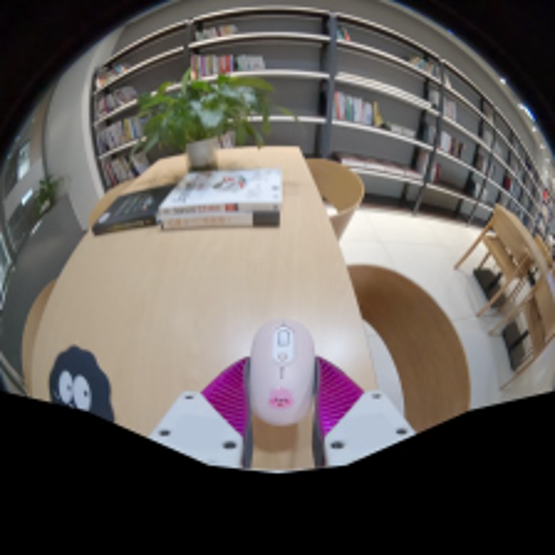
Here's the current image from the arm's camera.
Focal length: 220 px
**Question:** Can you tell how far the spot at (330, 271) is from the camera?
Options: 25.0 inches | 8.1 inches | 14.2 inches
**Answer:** 14.2 inches

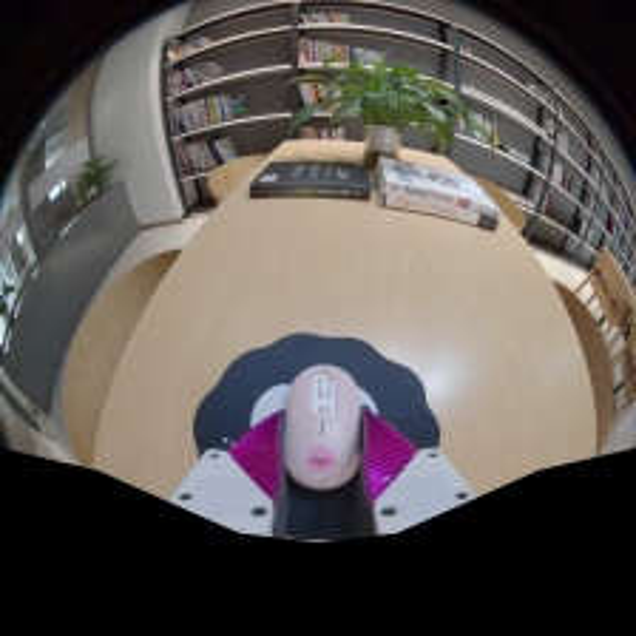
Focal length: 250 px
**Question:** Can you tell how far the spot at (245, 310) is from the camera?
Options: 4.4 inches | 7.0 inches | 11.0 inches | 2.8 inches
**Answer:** 11.0 inches

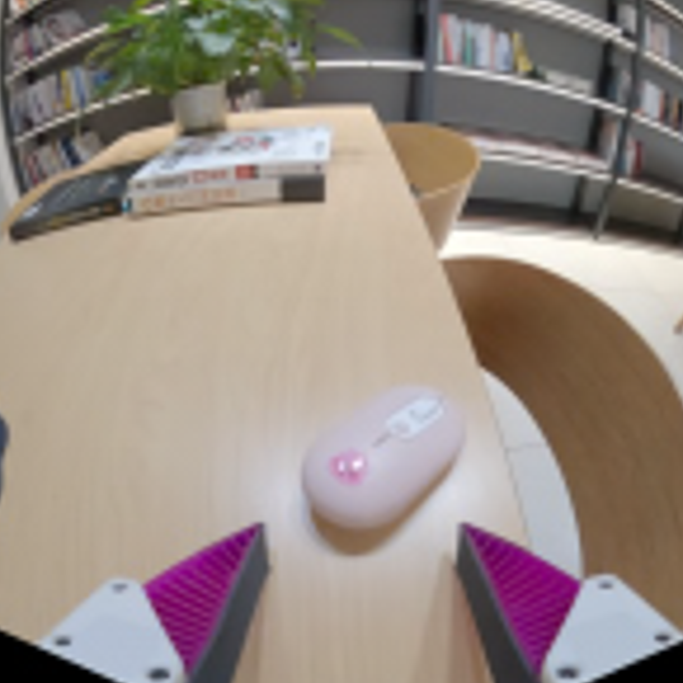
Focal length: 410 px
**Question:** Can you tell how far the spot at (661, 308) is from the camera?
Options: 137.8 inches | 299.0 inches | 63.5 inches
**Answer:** 63.5 inches

